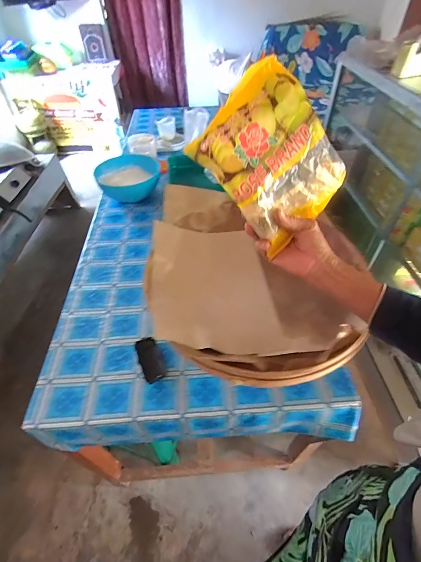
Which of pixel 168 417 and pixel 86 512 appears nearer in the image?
pixel 168 417

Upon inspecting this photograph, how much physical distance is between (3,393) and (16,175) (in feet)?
3.833

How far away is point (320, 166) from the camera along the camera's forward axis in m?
0.395

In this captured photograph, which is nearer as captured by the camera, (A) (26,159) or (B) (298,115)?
(B) (298,115)

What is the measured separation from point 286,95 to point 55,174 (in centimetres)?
196.6

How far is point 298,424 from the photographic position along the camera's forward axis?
0.663 m

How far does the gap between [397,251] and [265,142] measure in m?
0.917

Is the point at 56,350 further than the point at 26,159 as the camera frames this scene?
No

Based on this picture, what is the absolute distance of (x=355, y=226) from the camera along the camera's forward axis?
131.6 cm

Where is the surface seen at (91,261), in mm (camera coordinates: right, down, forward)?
(-367, -61, 903)

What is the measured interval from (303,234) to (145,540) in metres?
1.149

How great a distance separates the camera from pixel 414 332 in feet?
1.308

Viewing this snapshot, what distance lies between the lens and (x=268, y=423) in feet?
2.144

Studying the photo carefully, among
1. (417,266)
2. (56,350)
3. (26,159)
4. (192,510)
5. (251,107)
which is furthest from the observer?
(26,159)

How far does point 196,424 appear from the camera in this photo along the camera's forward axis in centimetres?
62.3

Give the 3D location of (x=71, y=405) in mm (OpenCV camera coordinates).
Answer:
(-290, 260, 612)

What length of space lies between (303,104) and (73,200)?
7.414ft

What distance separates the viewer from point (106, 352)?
27.39 inches

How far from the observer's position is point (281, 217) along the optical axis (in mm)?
419

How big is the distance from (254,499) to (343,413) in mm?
715

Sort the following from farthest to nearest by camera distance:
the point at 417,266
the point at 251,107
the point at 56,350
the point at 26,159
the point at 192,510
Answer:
the point at 26,159 → the point at 192,510 → the point at 417,266 → the point at 56,350 → the point at 251,107

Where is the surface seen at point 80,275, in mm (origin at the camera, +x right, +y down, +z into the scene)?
(-387, -16, 865)

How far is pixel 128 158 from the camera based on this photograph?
3.762 ft
